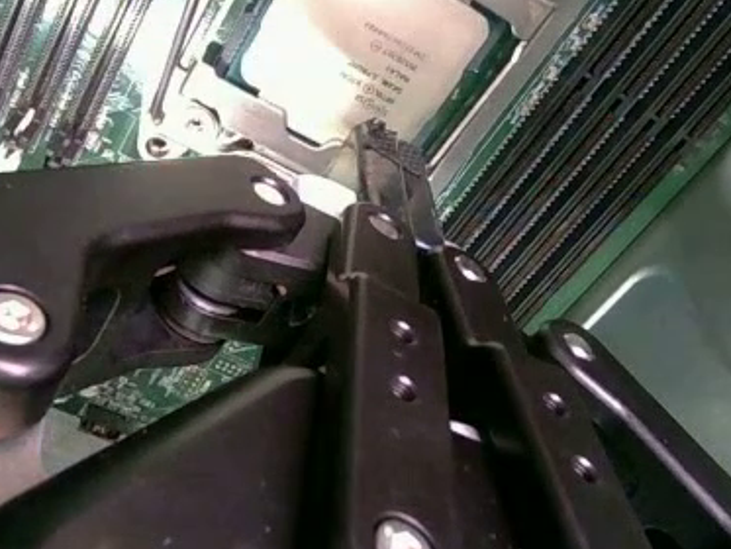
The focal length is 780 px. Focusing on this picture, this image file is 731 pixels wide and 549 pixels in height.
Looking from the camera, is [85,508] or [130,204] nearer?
[85,508]

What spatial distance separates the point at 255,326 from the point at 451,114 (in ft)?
0.28

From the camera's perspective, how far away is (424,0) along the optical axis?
0.16m

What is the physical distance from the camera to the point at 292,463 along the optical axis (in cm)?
7.9

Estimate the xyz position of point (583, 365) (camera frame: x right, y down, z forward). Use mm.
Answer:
(33, 14, 121)

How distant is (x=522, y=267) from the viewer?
205 mm

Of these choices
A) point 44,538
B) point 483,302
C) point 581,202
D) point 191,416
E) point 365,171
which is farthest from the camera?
point 581,202

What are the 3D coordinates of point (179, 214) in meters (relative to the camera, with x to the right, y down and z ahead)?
(-0.024, -0.008, 0.100)

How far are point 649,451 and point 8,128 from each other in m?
0.14

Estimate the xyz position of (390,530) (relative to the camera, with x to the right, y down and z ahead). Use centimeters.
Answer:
(0.2, 2.2, 6.9)

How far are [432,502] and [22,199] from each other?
5.6 cm

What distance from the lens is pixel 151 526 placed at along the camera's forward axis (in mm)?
64

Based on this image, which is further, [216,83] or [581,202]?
[581,202]

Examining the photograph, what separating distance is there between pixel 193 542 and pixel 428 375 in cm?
3.7

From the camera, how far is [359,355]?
8.9cm

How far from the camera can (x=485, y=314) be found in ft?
0.40

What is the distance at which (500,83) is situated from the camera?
177mm

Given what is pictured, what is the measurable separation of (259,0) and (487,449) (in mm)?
106

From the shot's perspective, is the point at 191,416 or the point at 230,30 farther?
the point at 230,30

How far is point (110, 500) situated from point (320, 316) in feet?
0.16

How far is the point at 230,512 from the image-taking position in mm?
70

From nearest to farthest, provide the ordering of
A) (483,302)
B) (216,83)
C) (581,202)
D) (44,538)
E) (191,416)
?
1. (44,538)
2. (191,416)
3. (483,302)
4. (216,83)
5. (581,202)

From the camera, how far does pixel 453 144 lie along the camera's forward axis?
18.5 centimetres
